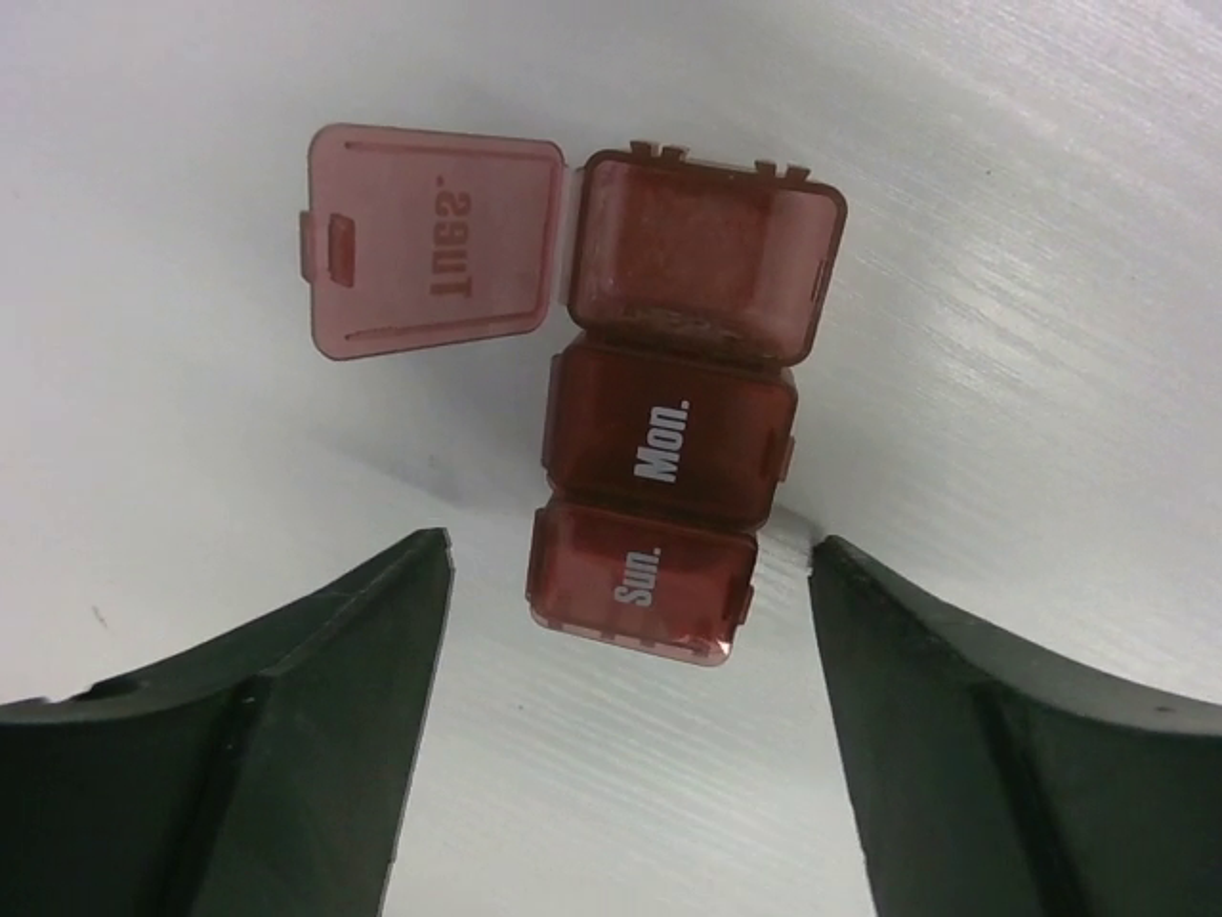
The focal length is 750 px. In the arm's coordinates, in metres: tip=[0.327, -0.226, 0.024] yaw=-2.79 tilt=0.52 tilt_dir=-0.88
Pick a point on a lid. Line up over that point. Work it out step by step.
Lid: pixel (430, 230)
Going straight down, the gripper lands at: (625, 555)
Error right in the picture: about -0.016 m
Error up in the picture: about 0.066 m
Picture right, in the arm's axes = (cos(yaw), sin(yaw)) = (cos(-2.79), sin(-2.79)) = (-0.939, -0.344)
Picture up, in the arm's axes = (-sin(yaw), cos(yaw)) = (0.344, -0.939)
Move = error right * picture right + error up * picture up = -0.016 * (-0.939, -0.344) + 0.066 * (0.344, -0.939) = (0.038, -0.056) m
New position = tip + move = (0.327, -0.226) + (0.038, -0.056) = (0.365, -0.282) m
Distance to move = sqrt(0.038^2 + (-0.056)^2) = 0.068 m
Lined up to begin with (within 0.02 m)? 0.068 >= 0.02, so no
